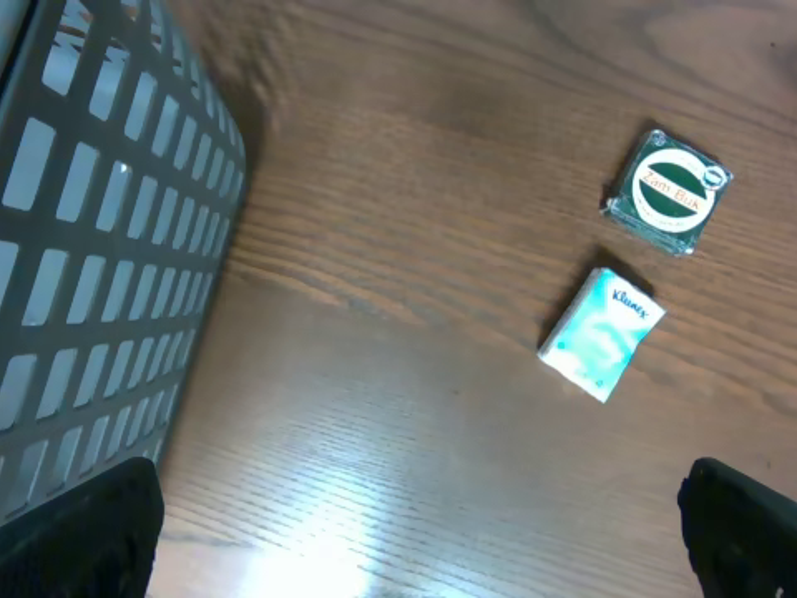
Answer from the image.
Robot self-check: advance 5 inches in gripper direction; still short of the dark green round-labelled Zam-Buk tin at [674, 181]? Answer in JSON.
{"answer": true}
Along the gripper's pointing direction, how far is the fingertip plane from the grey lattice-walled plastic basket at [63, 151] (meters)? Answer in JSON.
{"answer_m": 0.101}
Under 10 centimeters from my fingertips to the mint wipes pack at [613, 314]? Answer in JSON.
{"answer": false}
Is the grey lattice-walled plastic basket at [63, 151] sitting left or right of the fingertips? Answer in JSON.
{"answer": "left"}
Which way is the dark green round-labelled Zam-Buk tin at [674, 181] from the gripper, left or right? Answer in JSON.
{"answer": "right"}
